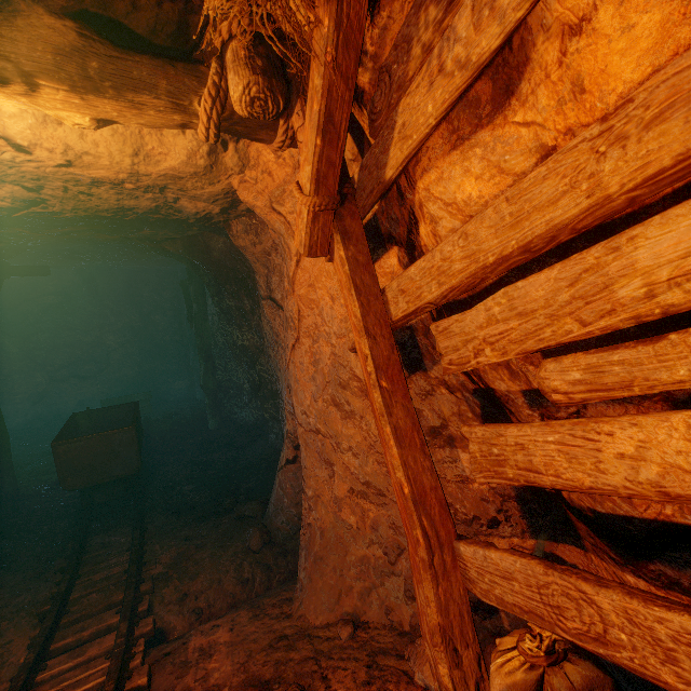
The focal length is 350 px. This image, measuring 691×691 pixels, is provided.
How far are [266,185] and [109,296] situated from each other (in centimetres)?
975

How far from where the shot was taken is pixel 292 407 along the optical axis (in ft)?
14.6

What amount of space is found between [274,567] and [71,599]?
2302mm

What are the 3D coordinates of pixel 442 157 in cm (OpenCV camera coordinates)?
(46, -89, 164)

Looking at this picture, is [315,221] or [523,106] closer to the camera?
[523,106]

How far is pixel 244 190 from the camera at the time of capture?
352 cm

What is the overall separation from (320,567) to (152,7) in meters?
4.40

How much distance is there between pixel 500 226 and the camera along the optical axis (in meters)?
1.23

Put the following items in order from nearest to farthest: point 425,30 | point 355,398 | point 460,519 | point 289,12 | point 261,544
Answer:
1. point 289,12
2. point 425,30
3. point 460,519
4. point 355,398
5. point 261,544

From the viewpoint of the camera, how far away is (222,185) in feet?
11.8

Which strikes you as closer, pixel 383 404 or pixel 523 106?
pixel 523 106

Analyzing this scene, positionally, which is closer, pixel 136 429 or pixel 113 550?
pixel 113 550

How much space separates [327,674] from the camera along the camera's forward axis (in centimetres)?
242

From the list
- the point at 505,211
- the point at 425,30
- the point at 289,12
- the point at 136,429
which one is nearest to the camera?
the point at 505,211

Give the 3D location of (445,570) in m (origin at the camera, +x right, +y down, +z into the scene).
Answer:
(0.48, 1.08, 1.65)

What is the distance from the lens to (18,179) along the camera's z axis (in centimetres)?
320

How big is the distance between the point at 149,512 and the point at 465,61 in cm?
666

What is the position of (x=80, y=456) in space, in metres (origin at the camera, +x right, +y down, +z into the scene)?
(-3.86, 1.61, 5.03)

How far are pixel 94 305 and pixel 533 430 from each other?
41.2ft

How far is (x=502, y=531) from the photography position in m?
2.18

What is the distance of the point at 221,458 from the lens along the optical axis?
24.2ft

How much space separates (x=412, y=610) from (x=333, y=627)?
0.72m

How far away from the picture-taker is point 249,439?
8.15 meters
